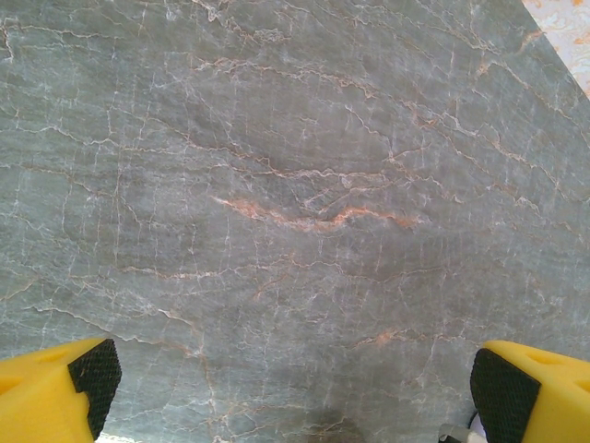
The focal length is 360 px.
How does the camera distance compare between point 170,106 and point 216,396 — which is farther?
point 216,396

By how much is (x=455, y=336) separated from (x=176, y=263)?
0.27 metres

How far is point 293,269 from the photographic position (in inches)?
10.44

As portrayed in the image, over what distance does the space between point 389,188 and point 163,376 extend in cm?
21.6

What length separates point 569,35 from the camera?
355 mm

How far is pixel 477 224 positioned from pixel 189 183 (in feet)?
0.89

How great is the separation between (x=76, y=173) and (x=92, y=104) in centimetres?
4.0

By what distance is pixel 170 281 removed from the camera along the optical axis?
22.9 centimetres

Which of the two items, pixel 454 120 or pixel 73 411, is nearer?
pixel 73 411

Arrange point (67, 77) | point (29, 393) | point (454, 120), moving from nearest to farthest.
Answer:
point (29, 393), point (67, 77), point (454, 120)

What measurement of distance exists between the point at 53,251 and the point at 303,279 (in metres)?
0.16

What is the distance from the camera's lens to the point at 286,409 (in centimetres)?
27.3

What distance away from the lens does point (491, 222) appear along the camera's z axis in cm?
35.4

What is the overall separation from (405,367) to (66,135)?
0.31 metres

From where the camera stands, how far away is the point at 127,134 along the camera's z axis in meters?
0.21

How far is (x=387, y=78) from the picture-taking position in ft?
0.94

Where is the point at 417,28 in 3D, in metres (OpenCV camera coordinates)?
(0.104, -0.159, 0.294)

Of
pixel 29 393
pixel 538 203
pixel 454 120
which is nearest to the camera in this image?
pixel 29 393

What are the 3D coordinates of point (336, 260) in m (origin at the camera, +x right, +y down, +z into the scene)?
(0.035, 0.030, 0.280)

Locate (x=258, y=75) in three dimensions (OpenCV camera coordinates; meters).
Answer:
(-0.021, -0.098, 0.242)

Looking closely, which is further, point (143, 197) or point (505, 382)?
point (143, 197)

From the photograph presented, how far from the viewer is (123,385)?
223 mm

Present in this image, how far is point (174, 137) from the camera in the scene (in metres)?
0.22
